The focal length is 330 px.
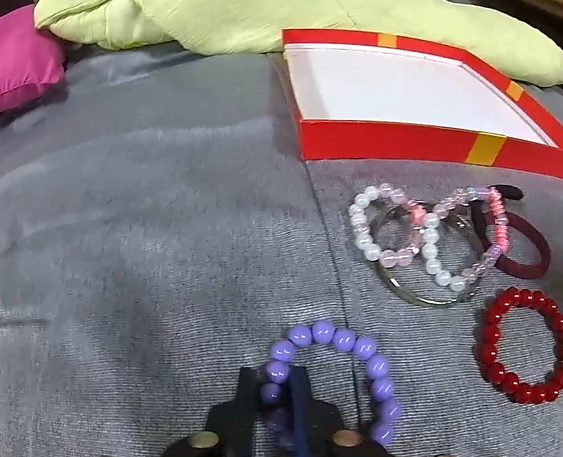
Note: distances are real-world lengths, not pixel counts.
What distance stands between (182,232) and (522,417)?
0.640 ft

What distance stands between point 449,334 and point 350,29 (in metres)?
0.385

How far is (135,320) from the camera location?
0.444ft

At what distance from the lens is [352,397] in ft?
0.369

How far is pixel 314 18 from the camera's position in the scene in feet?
1.228

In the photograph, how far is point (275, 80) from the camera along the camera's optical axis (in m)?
0.320

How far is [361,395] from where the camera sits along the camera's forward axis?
0.113m

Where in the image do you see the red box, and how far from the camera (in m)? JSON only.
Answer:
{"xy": [438, 149], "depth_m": 0.192}

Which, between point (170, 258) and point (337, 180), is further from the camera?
point (337, 180)

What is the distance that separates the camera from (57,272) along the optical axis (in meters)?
0.157

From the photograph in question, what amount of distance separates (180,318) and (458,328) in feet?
0.414

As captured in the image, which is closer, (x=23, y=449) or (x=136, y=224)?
(x=23, y=449)

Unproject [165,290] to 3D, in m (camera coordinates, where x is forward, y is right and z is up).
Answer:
(0.146, -0.055, -0.028)

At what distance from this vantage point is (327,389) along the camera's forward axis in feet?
0.378

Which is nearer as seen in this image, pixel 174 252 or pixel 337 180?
pixel 174 252

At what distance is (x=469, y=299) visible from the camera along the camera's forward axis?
0.447ft

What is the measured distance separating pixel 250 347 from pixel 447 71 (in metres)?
0.408

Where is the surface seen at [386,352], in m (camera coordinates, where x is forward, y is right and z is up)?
(0.123, 0.045, -0.050)
